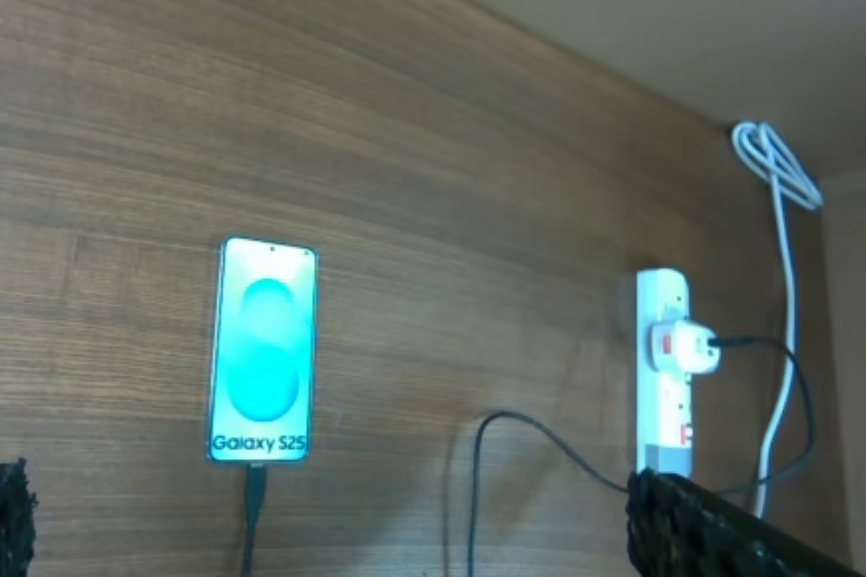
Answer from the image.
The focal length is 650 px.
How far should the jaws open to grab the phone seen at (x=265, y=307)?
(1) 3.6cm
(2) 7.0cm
2
